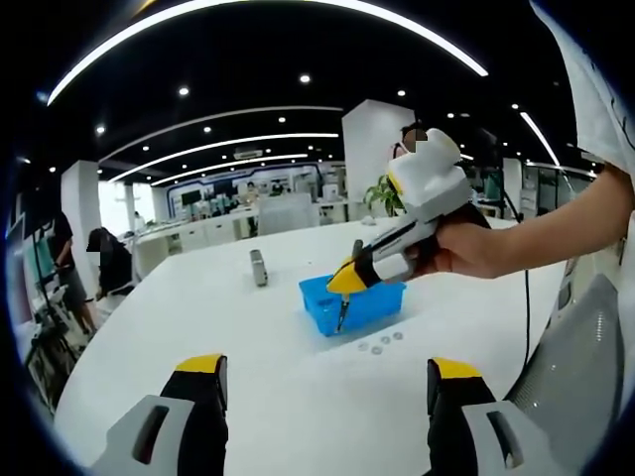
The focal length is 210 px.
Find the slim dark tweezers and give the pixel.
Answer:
(342, 312)

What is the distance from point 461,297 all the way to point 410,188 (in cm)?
33.0

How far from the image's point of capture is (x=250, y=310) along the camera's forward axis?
408mm

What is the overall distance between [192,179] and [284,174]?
8.517ft

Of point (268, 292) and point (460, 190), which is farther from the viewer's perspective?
point (268, 292)

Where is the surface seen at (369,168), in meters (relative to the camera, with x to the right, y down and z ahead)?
(0.687, -1.459, 3.201)

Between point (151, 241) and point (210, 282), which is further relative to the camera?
point (151, 241)

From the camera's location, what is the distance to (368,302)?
327 mm

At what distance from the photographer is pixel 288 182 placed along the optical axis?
502.9 centimetres

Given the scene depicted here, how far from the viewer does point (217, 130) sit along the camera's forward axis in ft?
10.88

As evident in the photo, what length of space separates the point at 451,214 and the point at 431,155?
0.207 feet

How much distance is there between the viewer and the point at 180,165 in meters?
4.22

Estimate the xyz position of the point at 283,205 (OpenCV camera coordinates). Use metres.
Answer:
(-0.381, -0.426, 1.707)

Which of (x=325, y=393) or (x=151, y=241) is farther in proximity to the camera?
(x=151, y=241)

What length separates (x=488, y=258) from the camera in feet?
0.53

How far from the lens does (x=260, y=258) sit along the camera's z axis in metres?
0.52

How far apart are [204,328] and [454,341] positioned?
452 mm

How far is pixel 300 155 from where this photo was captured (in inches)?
190.10

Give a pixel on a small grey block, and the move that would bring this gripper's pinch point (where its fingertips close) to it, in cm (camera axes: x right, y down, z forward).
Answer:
(259, 269), offset (-17.4, -2.5, 38.4)
